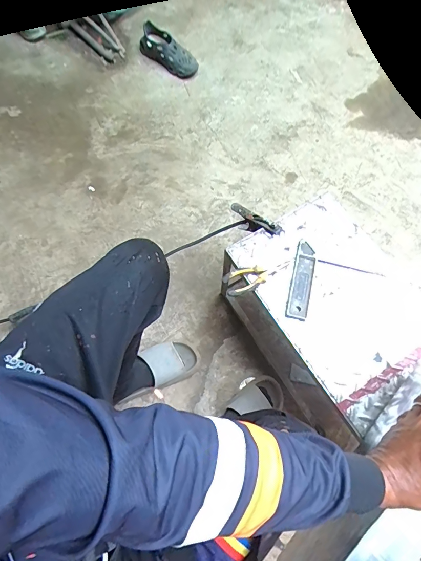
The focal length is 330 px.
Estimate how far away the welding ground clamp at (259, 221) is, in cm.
80.2
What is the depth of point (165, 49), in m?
1.374
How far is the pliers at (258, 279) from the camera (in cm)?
71.3
